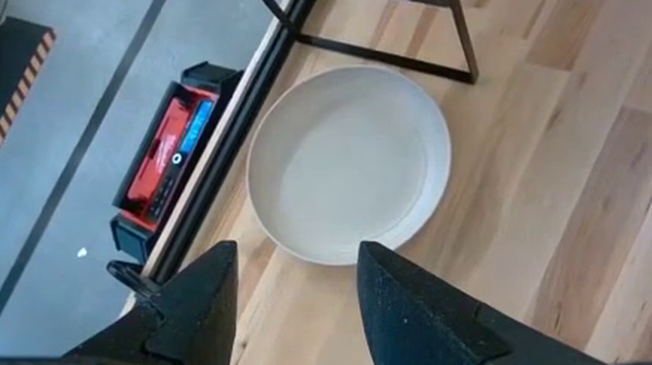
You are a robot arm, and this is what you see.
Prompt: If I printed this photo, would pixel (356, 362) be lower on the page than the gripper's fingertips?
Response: Yes.

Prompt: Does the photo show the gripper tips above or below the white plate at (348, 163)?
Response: In the photo, the gripper tips are below the white plate at (348, 163).

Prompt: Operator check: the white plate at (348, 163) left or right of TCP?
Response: The white plate at (348, 163)? right.

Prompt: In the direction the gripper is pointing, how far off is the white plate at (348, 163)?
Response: Roughly 0.365 m.

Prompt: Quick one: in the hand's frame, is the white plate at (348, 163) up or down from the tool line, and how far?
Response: It's 0.094 m down.

